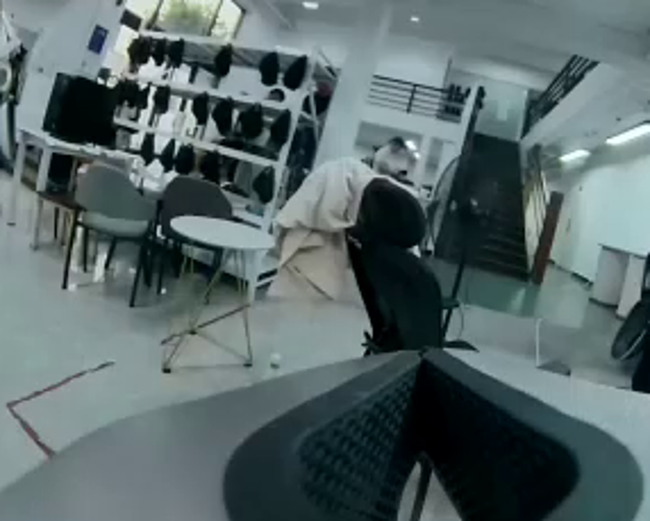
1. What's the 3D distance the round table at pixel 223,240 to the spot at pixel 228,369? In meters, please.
Close to 0.68 m.
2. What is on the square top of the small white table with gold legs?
The small white table's top is round, not square, and nothing is on it.
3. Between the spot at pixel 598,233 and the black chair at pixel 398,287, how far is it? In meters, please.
The distance is about 5.09 m.
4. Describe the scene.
This is a bright indoor space with a pale floor, several chairs and a small round white table. A tall white rack of dark items stands at the back left, and a dark staircase rises on the right. An office chair with a beige cloth draped over it is near the middle, and dark gripper parts fill the bottom of the view.
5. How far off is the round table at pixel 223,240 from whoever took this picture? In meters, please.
Approximately 1.51 m.
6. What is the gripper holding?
Nothing that can be seen.
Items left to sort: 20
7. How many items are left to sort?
20 items
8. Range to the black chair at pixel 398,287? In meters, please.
0.82 m or so.
